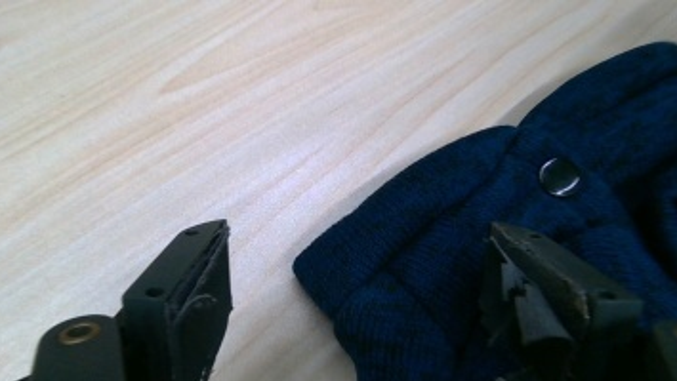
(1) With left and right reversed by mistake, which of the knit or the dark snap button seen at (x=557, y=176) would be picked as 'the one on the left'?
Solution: the dark snap button
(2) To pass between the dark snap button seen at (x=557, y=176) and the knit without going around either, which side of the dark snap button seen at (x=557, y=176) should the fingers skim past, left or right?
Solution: left
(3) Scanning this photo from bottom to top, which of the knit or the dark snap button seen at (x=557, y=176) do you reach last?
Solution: the dark snap button
